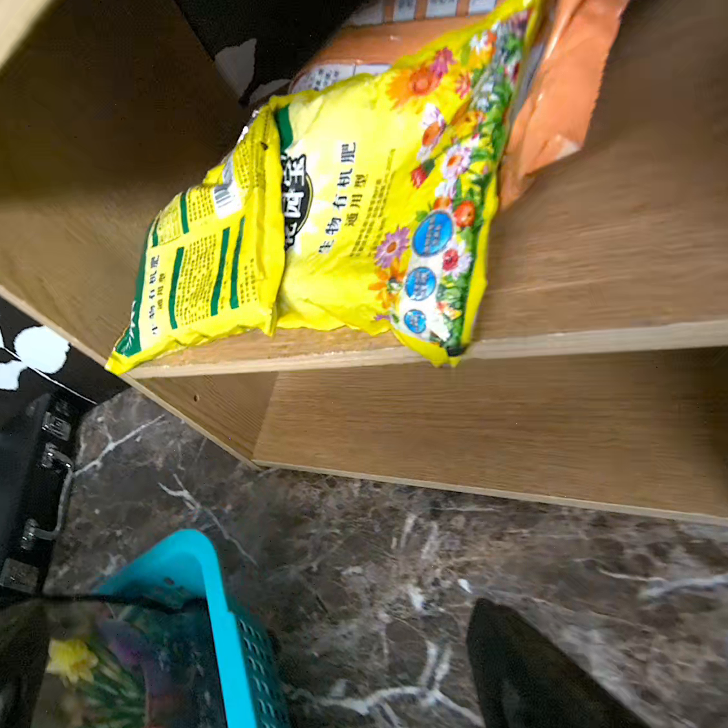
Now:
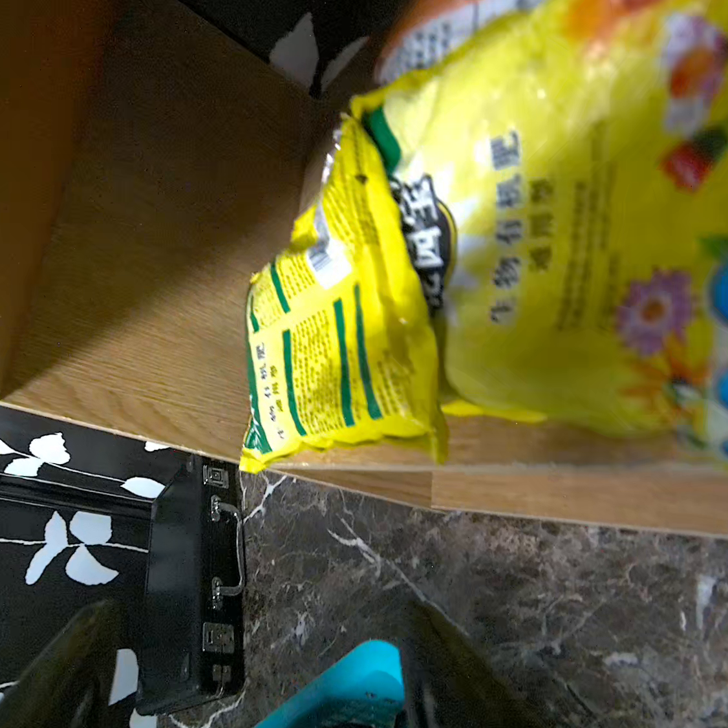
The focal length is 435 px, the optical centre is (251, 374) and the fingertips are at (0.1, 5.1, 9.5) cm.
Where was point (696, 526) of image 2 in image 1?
[413, 476]
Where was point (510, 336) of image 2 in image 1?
[325, 261]
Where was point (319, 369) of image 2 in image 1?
[200, 277]
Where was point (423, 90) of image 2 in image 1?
[314, 101]
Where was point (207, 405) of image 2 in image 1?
[91, 302]
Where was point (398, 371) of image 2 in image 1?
[256, 275]
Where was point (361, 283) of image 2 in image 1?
[246, 216]
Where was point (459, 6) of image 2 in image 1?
[345, 64]
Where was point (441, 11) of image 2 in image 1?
[335, 63]
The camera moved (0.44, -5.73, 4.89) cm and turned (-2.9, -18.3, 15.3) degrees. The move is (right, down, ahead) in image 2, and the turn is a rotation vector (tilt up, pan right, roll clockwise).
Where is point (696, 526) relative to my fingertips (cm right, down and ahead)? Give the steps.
In image 1: (413, 476)
Lens distortion: small
With the camera's turn undone = (413, 476) rotated by (2.9, 18.3, -15.3) degrees = (620, 396)
Disparity in y = 396 - 526 = -130 px
Pixels from centre = 396 - 374 = 22 px
Depth = (focal length * move down - pixels from centre * move ahead) / disparity = (435 * (-5.73) - 22 * 4.89) / (-130) = (-2492.55 - 107.58) / (-130) = -2600.13 / (-130) = 20.0 cm
Right of the camera ≈ 20.6 cm
Down from the camera ≈ 6.5 cm
From the fingertips = (right, down, depth) - fingertips = (20.6, 6.5, 20.0) - (0.1, 5.1, 9.5) = (20.5, 1.4, 10.5) cm
Would closing now pinch that exact spot? no
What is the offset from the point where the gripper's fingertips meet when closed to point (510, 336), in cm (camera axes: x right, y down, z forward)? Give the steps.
In image 1: (325, 261)
Lens distortion: small
With the camera's turn undone = (325, 261) rotated by (2.9, 18.3, -15.3) degrees = (441, 187)
Disparity in y = 187 - 336 = -149 px
Pixels from centre = 187 - 374 = -187 px
Depth = (focal length * move down - pixels from centre * move ahead) / disparity = (435 * (-5.73) - (-187) * 4.89) / (-149) = (-2492.55 - (-914.43)) / (-149) = -1578.12 / (-149) = 10.6 cm
Right of the camera = (x - centre x) * depth / focal length = (510 - 251) * 10.6 / 435 = 6.3 cm
Down from the camera = (y - centre y) * depth / focal length = (336 - 374) * 10.6 / 435 = -0.9 cm
From the fingertips = (right, down, depth) - fingertips = (6.3, -0.9, 10.6) - (0.1, 5.1, 9.5) = (6.2, -6.0, 1.1) cm
Would closing now pinch that exact spot? no
